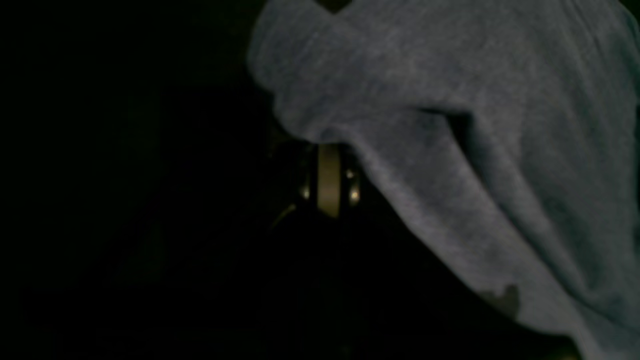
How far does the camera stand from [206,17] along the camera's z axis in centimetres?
11.8

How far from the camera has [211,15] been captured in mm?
119

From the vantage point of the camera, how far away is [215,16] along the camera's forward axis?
11.9 cm
